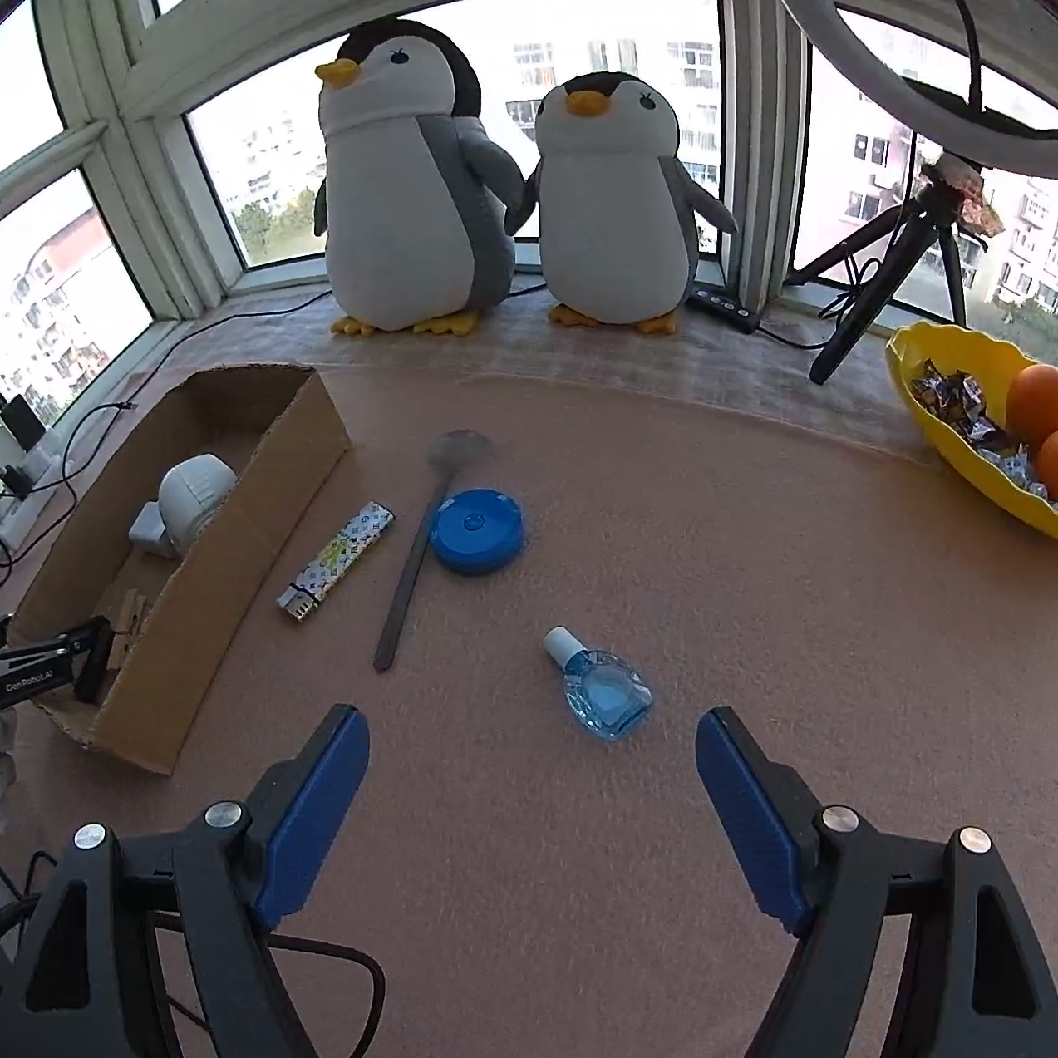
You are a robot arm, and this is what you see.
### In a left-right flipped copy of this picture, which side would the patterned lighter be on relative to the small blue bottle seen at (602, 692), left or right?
Right.

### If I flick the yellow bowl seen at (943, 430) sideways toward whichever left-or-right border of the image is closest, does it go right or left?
Right.

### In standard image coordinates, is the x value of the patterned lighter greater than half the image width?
No.

